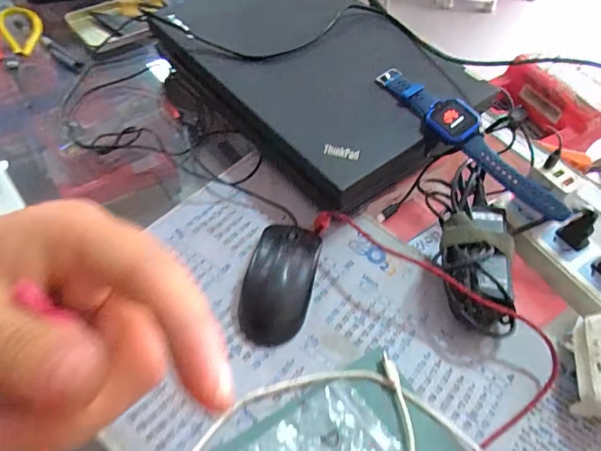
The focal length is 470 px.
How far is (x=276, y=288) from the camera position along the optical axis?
15.29 inches

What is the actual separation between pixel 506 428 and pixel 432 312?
10.2cm

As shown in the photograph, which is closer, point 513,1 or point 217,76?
point 217,76

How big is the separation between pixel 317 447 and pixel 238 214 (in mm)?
220

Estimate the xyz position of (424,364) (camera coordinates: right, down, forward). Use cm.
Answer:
(10.0, 11.2, 37.6)

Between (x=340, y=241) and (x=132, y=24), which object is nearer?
(x=340, y=241)

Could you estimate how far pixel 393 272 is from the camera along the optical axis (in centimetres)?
42.7

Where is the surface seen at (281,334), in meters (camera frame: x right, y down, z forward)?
(-0.015, 0.089, 0.381)

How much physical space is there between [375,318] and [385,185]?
134 mm

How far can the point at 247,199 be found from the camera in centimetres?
46.3

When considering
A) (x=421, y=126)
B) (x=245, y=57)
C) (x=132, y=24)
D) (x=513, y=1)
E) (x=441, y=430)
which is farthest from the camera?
(x=513, y=1)

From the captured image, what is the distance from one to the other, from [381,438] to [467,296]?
0.13 metres

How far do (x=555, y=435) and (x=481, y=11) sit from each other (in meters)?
2.53

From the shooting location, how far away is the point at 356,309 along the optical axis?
1.319 feet

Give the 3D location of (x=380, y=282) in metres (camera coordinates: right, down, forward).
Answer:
(0.072, 0.051, 0.419)

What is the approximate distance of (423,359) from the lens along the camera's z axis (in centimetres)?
37.8

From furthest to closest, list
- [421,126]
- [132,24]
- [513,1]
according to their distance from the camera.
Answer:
[513,1]
[132,24]
[421,126]

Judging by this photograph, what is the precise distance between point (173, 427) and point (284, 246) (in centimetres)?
16.5

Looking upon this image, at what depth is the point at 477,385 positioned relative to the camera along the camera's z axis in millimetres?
367

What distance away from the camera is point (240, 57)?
0.50m

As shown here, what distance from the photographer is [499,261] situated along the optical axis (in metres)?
0.39

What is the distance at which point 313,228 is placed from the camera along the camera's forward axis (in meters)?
0.43
